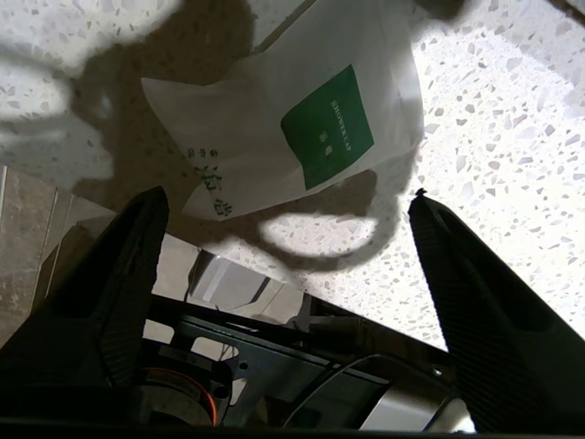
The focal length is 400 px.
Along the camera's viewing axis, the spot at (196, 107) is 14.4 cm out.
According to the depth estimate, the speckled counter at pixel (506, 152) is 15.8 cm from the camera.
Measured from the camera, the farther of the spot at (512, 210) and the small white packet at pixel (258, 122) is the spot at (512, 210).
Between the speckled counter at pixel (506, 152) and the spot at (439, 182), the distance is 2.6 cm.
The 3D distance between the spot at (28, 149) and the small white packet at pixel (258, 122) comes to 9.4 cm.
